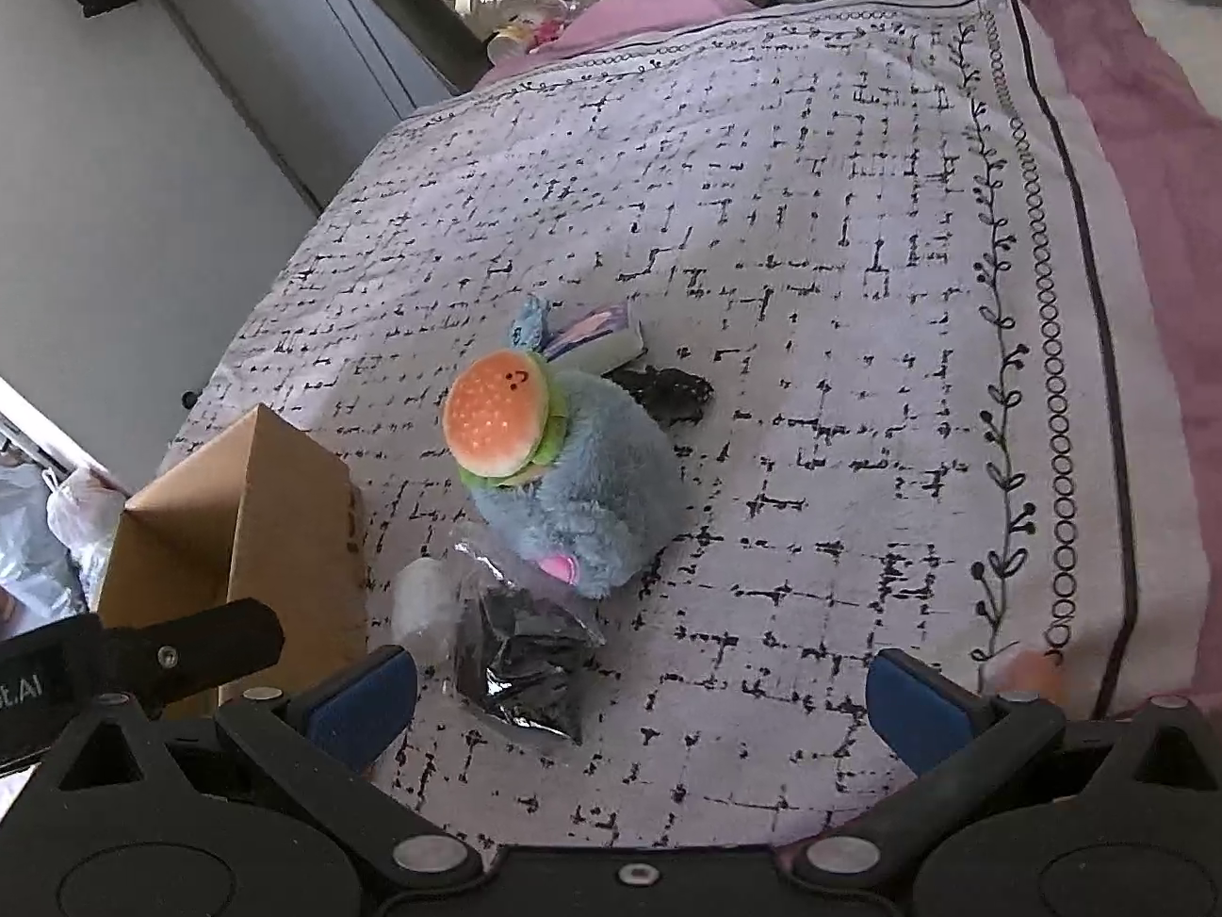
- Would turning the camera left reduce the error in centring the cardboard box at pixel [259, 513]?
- Yes
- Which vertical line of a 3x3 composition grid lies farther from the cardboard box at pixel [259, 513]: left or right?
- Right
